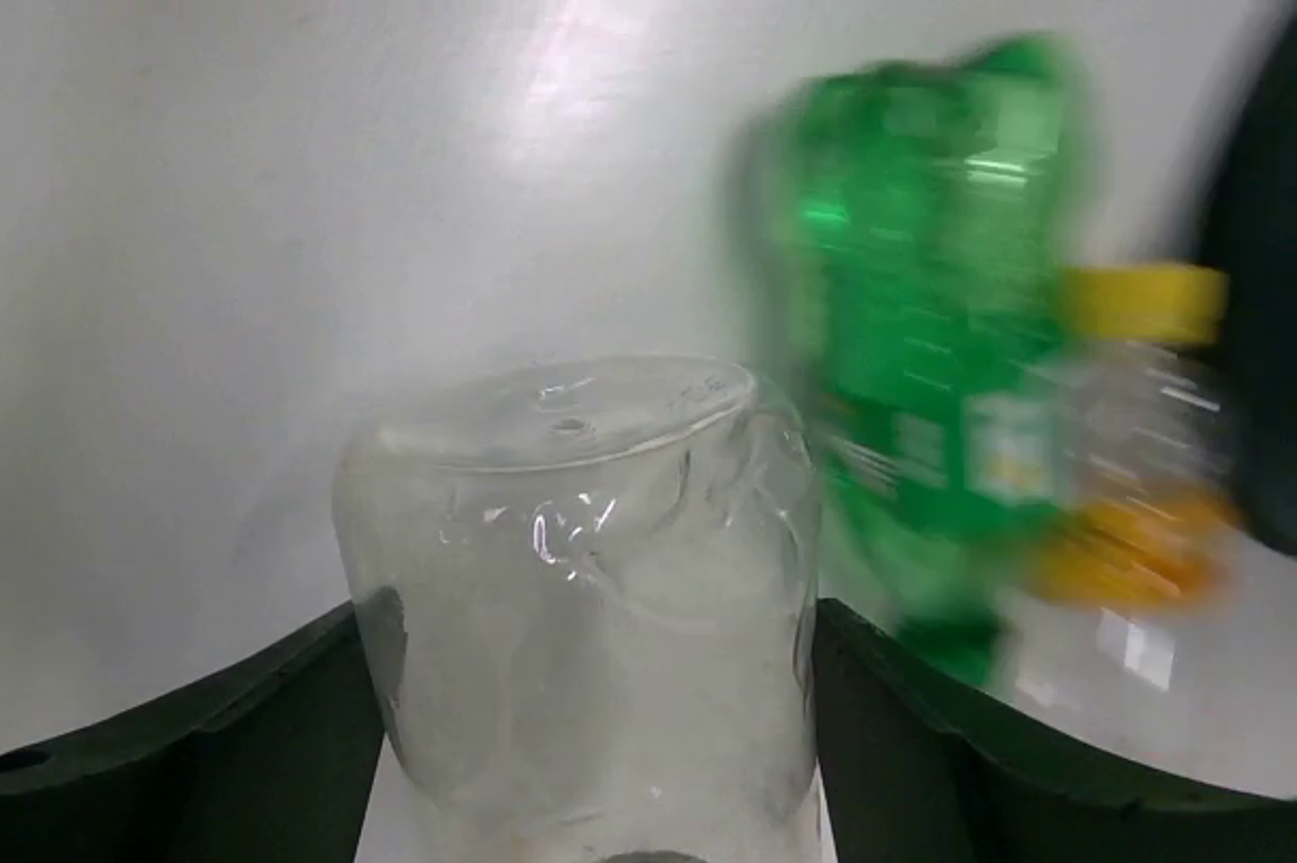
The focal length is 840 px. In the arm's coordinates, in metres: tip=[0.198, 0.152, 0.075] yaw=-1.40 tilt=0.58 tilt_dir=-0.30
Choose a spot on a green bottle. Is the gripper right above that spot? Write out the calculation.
Green bottle: pixel (924, 364)
Going straight down, the gripper lands at: (529, 483)
Offset right in the image ~ 0.077 m
Offset up in the image ~ 0.035 m
Image right, in the arm's axes = (cos(yaw), sin(yaw)) = (cos(-1.40), sin(-1.40)) = (0.170, -0.985)
Image up, in the arm's axes = (-sin(yaw), cos(yaw)) = (0.985, 0.170)
Move = offset right * image right + offset up * image up = 0.077 * (0.170, -0.985) + 0.035 * (0.985, 0.170) = (0.048, -0.070) m
Target = tip + move = (0.198, 0.152) + (0.048, -0.070) = (0.246, 0.082) m
Distance to move = sqrt(0.048**2 + (-0.070)**2) = 0.085 m
Lined up (within 0.02 m)? 0.085 >= 0.02, so no
